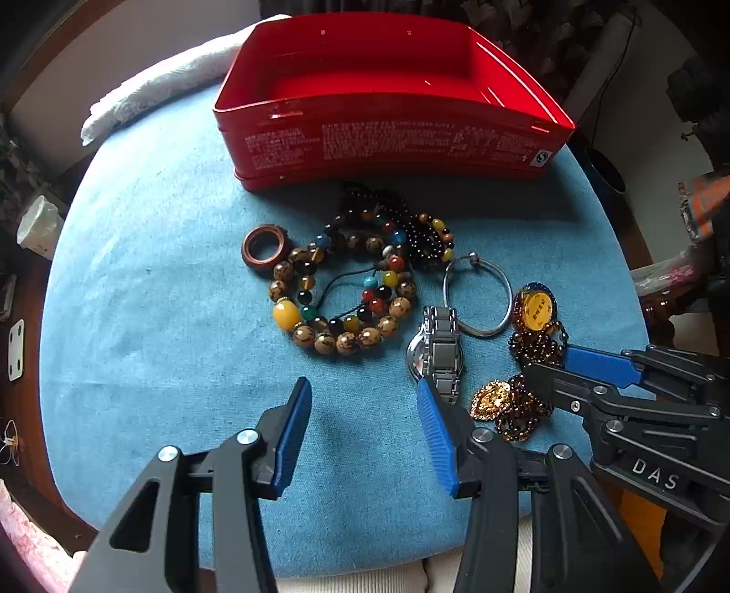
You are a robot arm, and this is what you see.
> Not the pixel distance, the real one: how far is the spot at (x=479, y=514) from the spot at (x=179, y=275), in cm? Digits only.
19.2
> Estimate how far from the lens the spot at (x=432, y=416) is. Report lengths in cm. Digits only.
9.6
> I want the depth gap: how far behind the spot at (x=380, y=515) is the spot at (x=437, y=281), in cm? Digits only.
4.1
